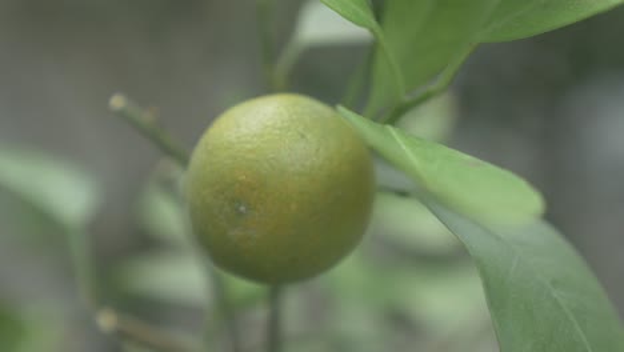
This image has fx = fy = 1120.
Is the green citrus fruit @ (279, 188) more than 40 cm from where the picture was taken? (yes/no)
No
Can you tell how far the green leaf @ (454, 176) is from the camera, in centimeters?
Approximately 20.7 cm
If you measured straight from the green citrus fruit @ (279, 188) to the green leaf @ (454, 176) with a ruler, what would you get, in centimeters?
Approximately 5.3 cm
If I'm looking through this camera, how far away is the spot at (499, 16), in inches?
Approximately 9.7 in
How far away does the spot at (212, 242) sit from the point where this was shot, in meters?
Approximately 0.262 m
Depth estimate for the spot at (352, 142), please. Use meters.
Approximately 0.257 m
